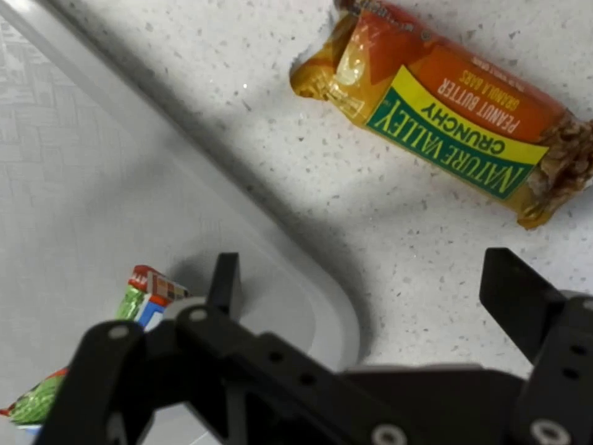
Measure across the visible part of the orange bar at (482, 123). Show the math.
Physical size ≈ 11.8 cm
Opposite edges: (331, 35), (588, 186)
Size in the image = √((588 − 331)² + (186 − 35)²) = 298 px
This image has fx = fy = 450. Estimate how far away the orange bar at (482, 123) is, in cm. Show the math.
Depth = focal length × physical size / size in the image = 450 × 11.8 / 298 = 17.8 cm
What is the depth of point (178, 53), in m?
0.181
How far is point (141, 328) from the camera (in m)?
0.107
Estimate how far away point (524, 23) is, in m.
0.175
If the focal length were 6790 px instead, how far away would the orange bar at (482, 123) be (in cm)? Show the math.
Depth = focal length × physical size / size in the image = 6790 × 11.8 / 298 = 268.9 cm
